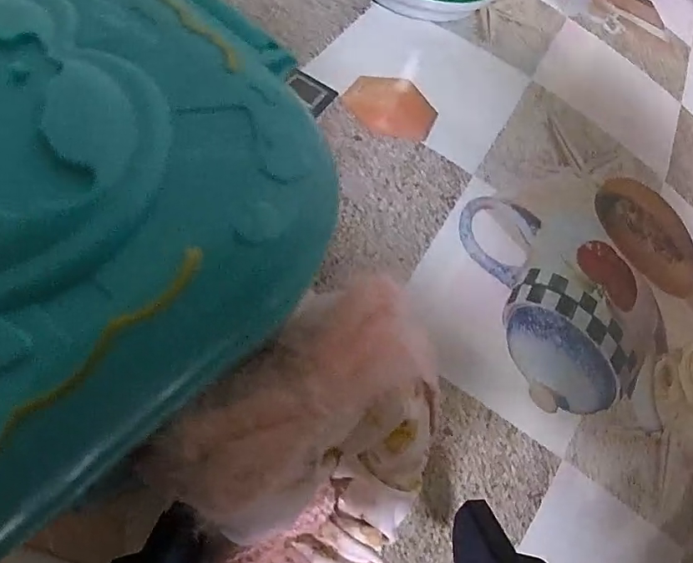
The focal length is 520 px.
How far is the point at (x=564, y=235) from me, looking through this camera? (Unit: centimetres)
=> 16cm
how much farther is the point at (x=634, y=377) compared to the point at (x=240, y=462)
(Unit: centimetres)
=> 8cm
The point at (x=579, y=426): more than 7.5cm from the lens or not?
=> yes
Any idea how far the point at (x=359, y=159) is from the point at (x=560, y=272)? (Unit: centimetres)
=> 7cm
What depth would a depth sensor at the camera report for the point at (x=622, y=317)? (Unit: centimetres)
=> 15cm
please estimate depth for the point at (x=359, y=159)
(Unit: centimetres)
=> 15cm
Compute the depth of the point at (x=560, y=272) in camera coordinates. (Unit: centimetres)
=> 15cm
